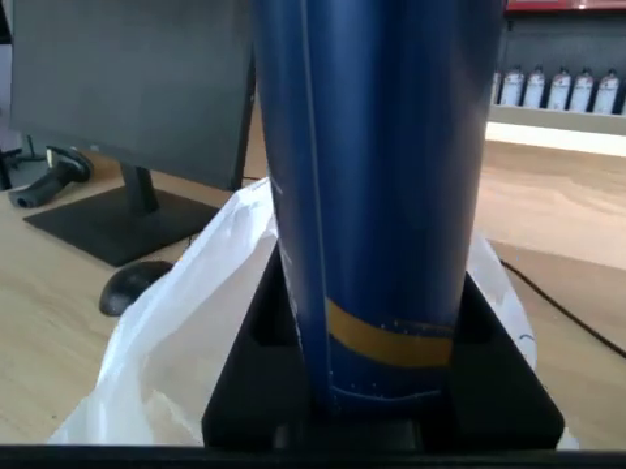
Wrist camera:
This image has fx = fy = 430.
point x=55, y=263 z-depth ... 485 mm
point x=194, y=163 camera depth ... 387 mm
depth at point x=44, y=272 ... 468 mm
point x=159, y=127 z distance from camera ... 411 mm
depth at point x=129, y=261 ... 483 mm
point x=591, y=315 z distance from camera ... 404 mm
distance camera to point x=21, y=394 ... 320 mm
